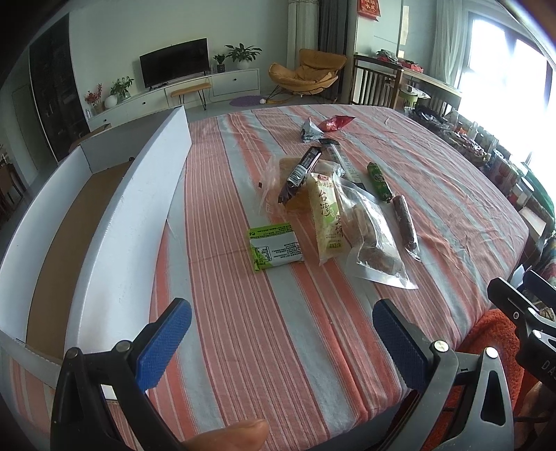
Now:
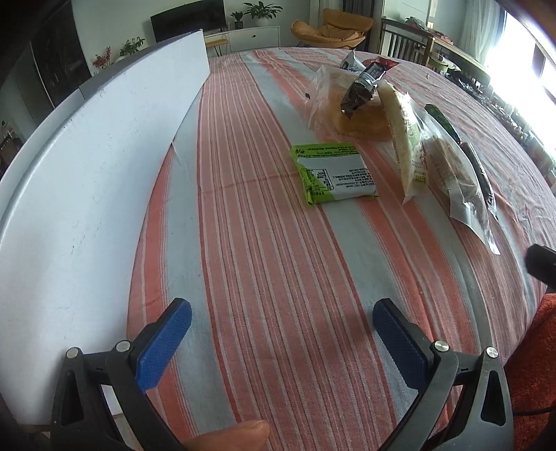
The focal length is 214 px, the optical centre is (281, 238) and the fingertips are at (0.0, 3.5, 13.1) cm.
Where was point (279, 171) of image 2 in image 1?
[240, 246]
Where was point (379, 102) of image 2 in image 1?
[307, 190]
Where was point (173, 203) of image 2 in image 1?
[172, 268]
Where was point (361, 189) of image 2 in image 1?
[291, 258]
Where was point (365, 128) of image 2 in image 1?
[303, 206]
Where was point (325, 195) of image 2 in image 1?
[266, 264]
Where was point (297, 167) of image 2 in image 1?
[250, 244]
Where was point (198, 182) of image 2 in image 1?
[188, 254]
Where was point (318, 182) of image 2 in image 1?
[261, 256]
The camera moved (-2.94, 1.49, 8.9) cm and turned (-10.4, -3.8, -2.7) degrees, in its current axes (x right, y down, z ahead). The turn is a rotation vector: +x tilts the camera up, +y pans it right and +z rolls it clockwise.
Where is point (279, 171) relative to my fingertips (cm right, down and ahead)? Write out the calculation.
Same point in image 1: (240, 246)
Lens distortion: too large to triangulate
Estimated depth: about 15.9 cm
Right of the camera = (x - centre x) * depth / focal length = (279 - 281) * 15.9 / 214 = -0.1 cm
Down from the camera = (y - centre y) * depth / focal length = (171 - 238) * 15.9 / 214 = -5.0 cm
Offset = (right, down, depth) - fingertips = (-0.1, -5.0, 15.9) - (0.0, 3.5, 13.1) = (-0.1, -8.5, 2.8) cm
Between the fingers? no
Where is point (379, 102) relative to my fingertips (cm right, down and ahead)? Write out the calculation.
Same point in image 1: (307, 190)
Lens distortion: too large to triangulate
Estimated depth: about 14.8 cm
Right of the camera: about 8.9 cm
Down from the camera: about -12.2 cm
Offset = (right, down, depth) - fingertips = (8.9, -12.2, 14.8) - (0.0, 3.5, 13.1) = (8.9, -15.7, 1.7) cm
Between the fingers? no
